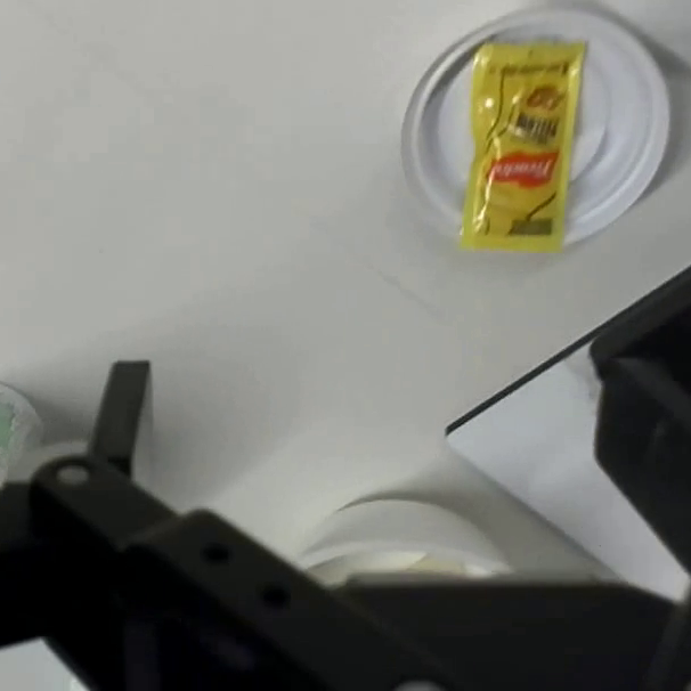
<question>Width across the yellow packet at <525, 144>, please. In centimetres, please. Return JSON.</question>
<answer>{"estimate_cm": 3.5}</answer>
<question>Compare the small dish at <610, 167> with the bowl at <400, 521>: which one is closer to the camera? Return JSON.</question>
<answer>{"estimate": "small dish"}</answer>
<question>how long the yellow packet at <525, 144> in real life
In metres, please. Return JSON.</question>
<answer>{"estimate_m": 0.079}</answer>
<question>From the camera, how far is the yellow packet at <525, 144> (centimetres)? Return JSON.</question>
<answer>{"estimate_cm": 31.3}</answer>
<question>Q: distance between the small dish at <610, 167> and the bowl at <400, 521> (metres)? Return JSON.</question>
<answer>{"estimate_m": 0.192}</answer>
